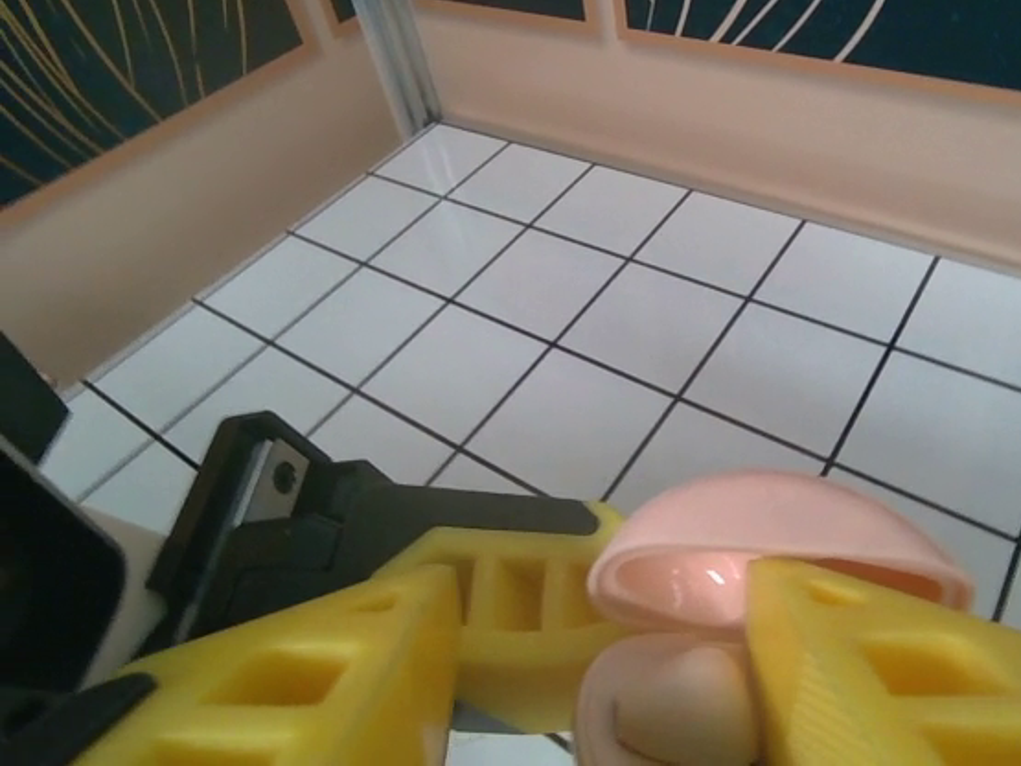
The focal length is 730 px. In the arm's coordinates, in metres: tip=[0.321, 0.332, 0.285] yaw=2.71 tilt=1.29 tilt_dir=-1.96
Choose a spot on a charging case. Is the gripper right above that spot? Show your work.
Charging case: pixel (782, 536)
Spot straight below the gripper: (604, 600)
Offset right in the picture: about 0.023 m
Offset up in the picture: about 0.002 m
Picture right, in the arm's axes = (cos(yaw), sin(yaw)) = (cos(2.71), sin(2.71)) = (-0.908, 0.418)
Picture up, in the arm's axes = (-sin(yaw), cos(yaw)) = (-0.418, -0.908)
Move = offset right * picture right + offset up * picture up = 0.023 * (-0.908, 0.418) + 0.002 * (-0.418, -0.908) = (-0.022, 0.008) m
Target = tip + move = (0.321, 0.332) + (-0.022, 0.008) = (0.299, 0.340) m
Length of the move = sqrt((-0.022)^2 + 0.008^2) = 0.023 m
Lined up (within 0.02 m)? 0.023 >= 0.02, so no
